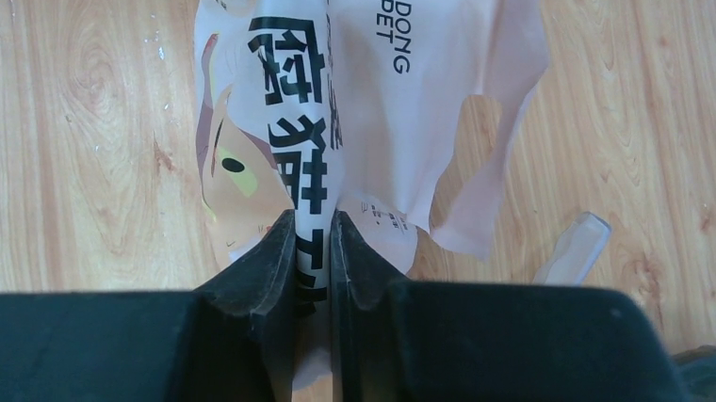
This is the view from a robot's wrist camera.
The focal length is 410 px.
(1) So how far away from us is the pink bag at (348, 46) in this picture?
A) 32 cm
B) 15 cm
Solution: B)
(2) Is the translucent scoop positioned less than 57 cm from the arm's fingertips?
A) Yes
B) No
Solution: A)
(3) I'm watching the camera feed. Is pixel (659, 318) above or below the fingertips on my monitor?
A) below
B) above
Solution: A)
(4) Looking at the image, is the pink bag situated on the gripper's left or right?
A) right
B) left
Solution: A)
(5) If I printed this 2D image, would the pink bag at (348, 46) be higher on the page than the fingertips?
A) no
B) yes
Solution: B)
